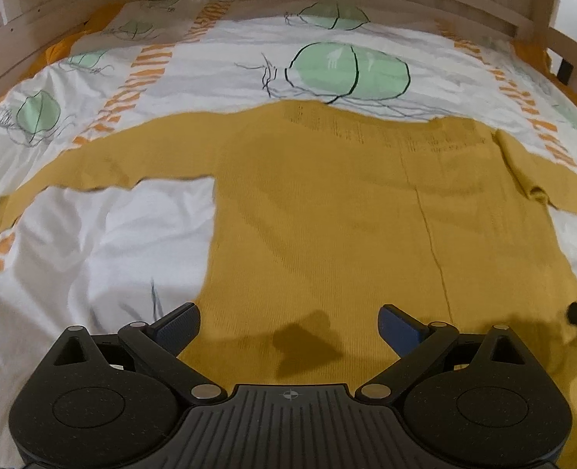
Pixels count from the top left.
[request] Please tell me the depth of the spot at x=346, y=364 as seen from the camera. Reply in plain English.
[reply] From the lens, the spot at x=346, y=364 is about 17.2 cm away.
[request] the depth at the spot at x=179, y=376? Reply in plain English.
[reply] Measured from the camera, the spot at x=179, y=376 is 6.5 cm away.
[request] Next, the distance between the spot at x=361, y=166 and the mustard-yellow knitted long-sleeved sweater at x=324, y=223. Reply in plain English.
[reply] As the crow flies, the spot at x=361, y=166 to the mustard-yellow knitted long-sleeved sweater at x=324, y=223 is 9.1 cm.
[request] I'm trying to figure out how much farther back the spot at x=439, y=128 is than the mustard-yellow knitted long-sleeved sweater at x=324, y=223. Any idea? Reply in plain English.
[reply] Depth-wise, the spot at x=439, y=128 exceeds the mustard-yellow knitted long-sleeved sweater at x=324, y=223 by 9.3 cm.
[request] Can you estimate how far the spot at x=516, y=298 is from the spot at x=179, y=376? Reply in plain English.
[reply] The spot at x=179, y=376 and the spot at x=516, y=298 sit about 25.9 cm from each other.
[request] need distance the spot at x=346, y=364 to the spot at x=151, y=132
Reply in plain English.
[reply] The Euclidean distance from the spot at x=346, y=364 to the spot at x=151, y=132 measures 35.4 cm.
